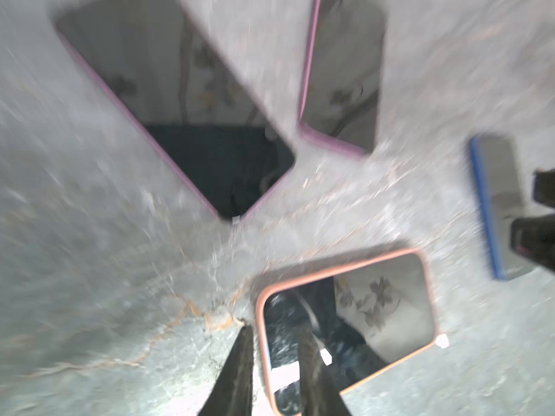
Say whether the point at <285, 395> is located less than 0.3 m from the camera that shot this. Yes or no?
Yes.

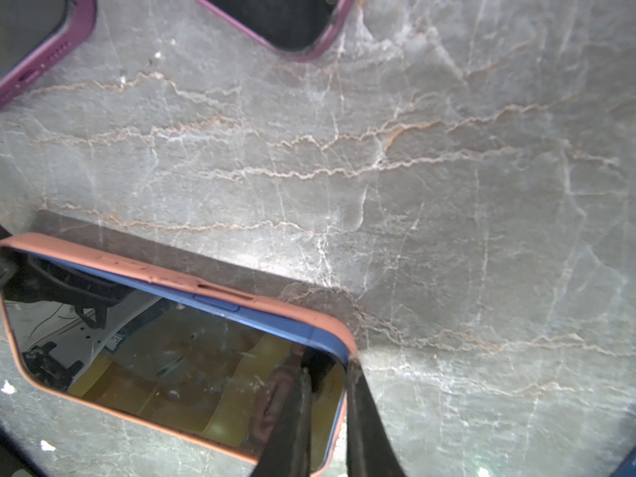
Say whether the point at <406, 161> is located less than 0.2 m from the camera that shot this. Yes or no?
Yes.

